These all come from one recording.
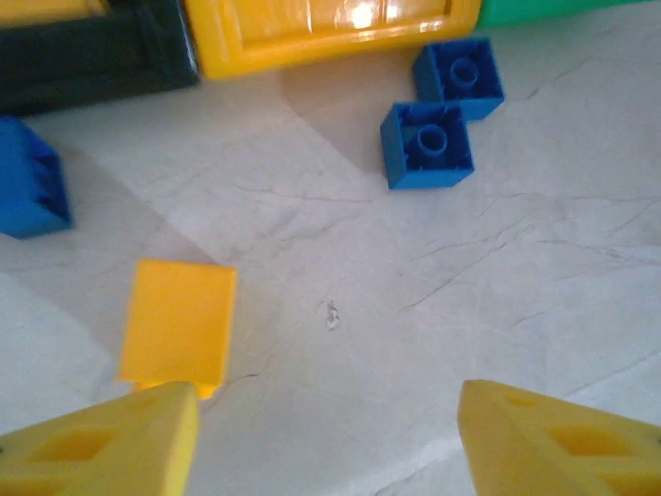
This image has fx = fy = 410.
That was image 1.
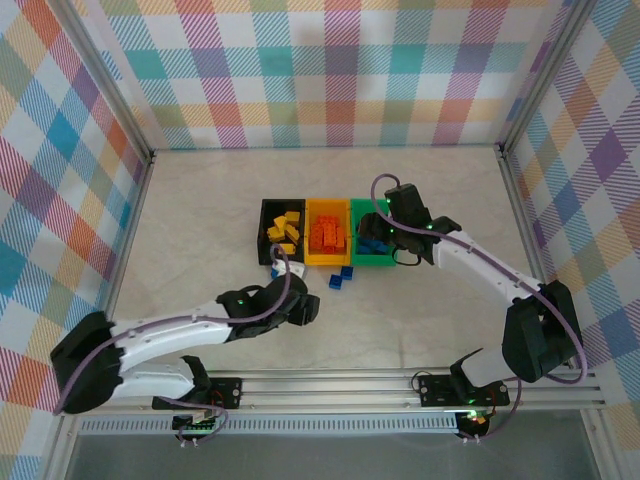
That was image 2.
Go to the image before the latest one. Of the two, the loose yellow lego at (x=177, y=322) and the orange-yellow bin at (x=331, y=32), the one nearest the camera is the loose yellow lego.
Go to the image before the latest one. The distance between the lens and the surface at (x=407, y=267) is 179 millimeters.
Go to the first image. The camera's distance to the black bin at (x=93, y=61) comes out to 135 millimeters.
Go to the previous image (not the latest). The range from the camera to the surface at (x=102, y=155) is 165 millimeters.
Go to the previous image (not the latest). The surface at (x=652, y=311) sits 197 millimeters from the camera.
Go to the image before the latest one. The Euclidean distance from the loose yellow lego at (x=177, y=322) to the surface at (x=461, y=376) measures 118 millimeters.
